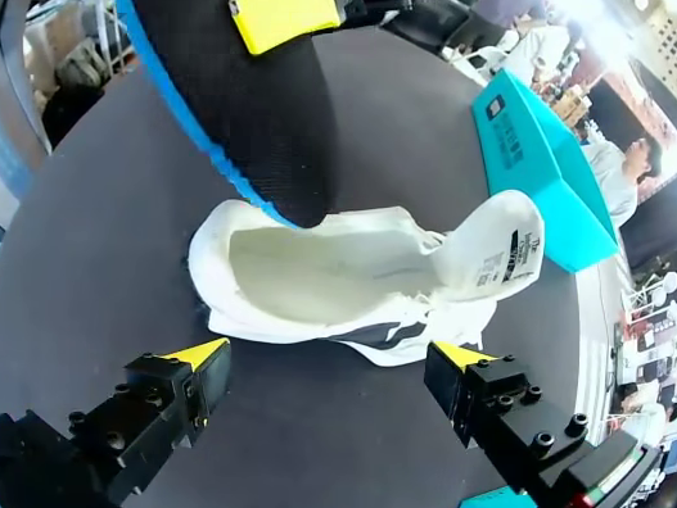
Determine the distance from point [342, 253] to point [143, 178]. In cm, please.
22.8 cm.

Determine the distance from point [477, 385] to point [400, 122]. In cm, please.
41.6 cm.

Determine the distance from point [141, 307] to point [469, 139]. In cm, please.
57.5 cm.

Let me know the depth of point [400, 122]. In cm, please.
39.2 cm.

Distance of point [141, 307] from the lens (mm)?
188 mm.

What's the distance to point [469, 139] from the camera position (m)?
0.454 m.

